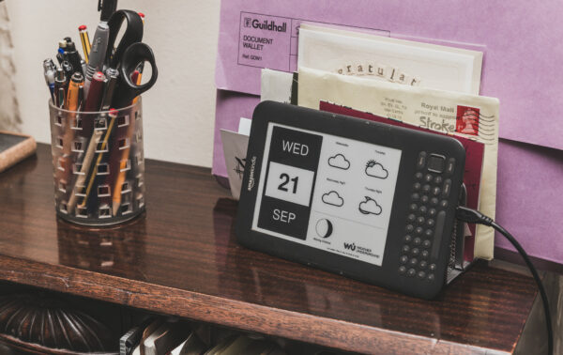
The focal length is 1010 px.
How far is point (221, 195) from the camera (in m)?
0.994
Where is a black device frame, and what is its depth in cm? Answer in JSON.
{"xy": [398, 207], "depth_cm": 81.6}
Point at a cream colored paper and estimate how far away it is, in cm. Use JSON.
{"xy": [422, 116], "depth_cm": 84.2}
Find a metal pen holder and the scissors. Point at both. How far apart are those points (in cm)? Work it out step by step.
Metal pen holder: pixel (98, 164), depth ~ 89.9 cm
Scissors: pixel (129, 56), depth ~ 88.1 cm
Gap in the image plane ~ 9.8 cm
Depth gap = 89.9 - 88.1 = 1.8 cm
Straight-line distance = sqrt(gap in the image plane**2 + depth gap**2) = sqrt(9.8**2 + 1.8**2) = 10.0 cm
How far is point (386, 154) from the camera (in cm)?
81.9
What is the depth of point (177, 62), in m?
1.049
